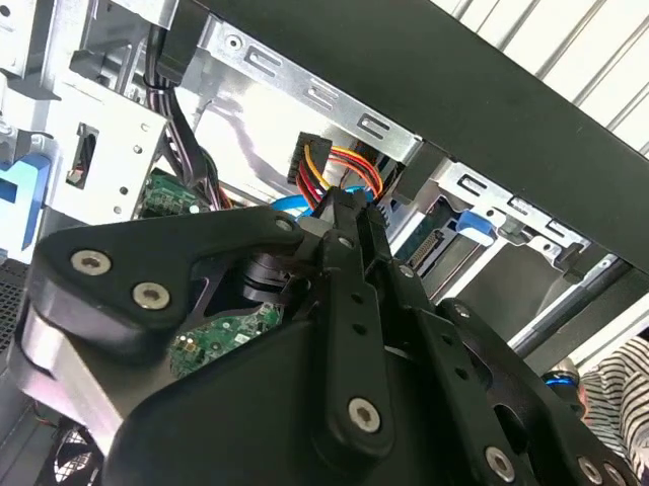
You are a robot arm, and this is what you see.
camera to pixel (x=68, y=124) distance pls
(A) 29cm
(B) 15cm
(C) 107cm
(D) 55cm
B
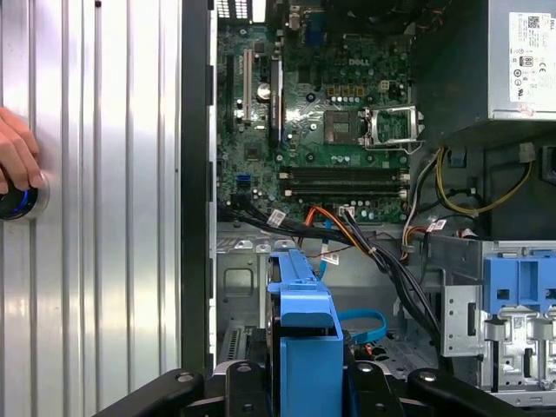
camera to pixel (x=360, y=66) distance pls
(A) 22cm
(B) 12cm
(C) 6cm
(D) 43cm
D
